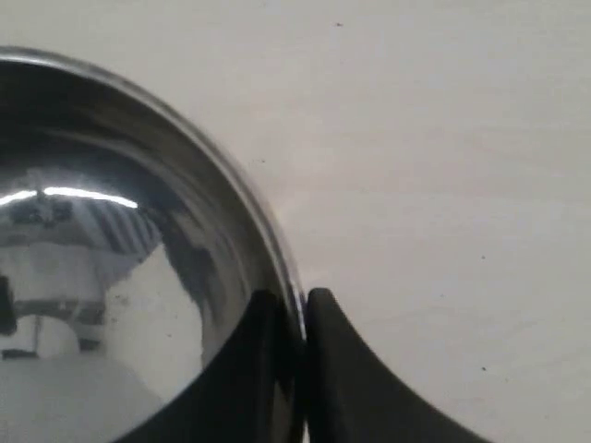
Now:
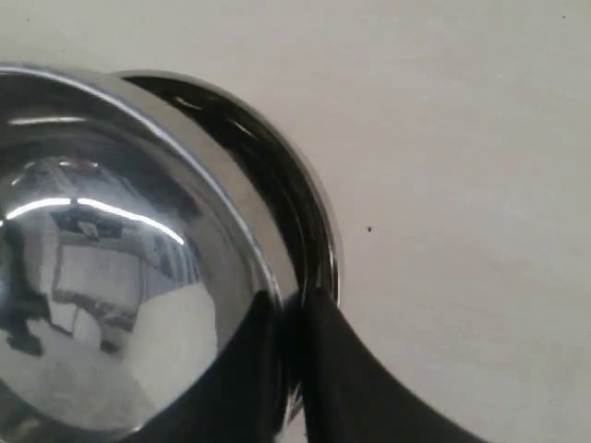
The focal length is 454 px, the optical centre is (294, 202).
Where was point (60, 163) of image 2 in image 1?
out of view
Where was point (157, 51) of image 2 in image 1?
out of view
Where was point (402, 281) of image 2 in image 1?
out of view
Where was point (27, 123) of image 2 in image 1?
out of view
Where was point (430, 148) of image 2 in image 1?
out of view
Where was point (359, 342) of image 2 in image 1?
on the gripper
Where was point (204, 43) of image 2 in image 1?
out of view
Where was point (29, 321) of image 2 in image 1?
out of view
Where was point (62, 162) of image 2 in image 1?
out of view
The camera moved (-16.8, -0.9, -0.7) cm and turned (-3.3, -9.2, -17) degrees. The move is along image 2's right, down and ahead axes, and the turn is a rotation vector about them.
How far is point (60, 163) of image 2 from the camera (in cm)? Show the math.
Match in image 1: out of view, so can't triangulate
Estimated depth: about 16.5 cm
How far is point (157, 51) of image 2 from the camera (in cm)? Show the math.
Match in image 1: out of view, so can't triangulate
Estimated depth: about 22.5 cm
